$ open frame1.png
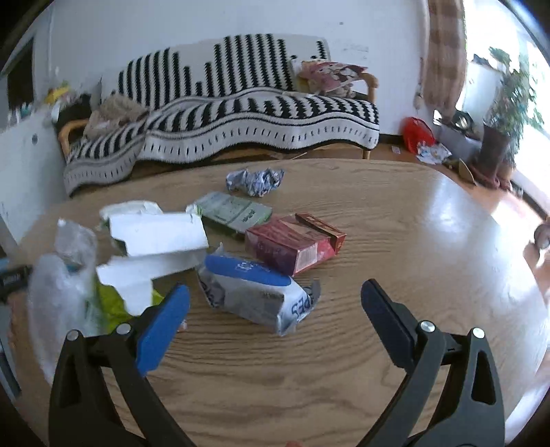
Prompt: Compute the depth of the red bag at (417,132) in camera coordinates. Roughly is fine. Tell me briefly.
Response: Roughly 156 cm.

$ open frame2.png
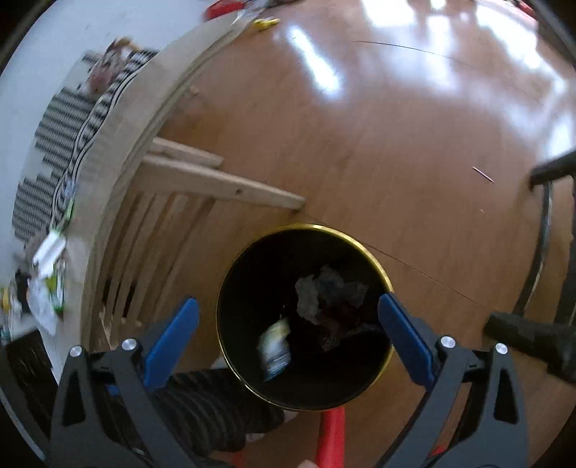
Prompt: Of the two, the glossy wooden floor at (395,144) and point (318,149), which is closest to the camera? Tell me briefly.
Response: Looks like the glossy wooden floor at (395,144).

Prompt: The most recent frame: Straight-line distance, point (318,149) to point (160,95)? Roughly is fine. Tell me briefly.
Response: Close to 51 cm.

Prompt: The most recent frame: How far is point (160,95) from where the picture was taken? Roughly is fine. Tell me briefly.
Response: Depth: 18 cm.

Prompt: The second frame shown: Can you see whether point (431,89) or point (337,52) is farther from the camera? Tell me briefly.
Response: It would be point (337,52).

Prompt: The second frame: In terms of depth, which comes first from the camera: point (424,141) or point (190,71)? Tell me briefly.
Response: The nearer one is point (190,71).

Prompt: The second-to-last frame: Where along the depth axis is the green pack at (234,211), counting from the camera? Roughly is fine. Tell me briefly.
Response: Maybe 26 cm.

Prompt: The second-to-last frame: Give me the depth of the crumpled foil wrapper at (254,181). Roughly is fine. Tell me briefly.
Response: Roughly 29 cm.

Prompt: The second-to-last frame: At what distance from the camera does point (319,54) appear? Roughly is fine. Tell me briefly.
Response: 104 cm or so.

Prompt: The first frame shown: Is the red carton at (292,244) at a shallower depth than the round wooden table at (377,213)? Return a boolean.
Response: true

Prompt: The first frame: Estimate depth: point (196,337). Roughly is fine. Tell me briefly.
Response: About 15 cm from the camera.

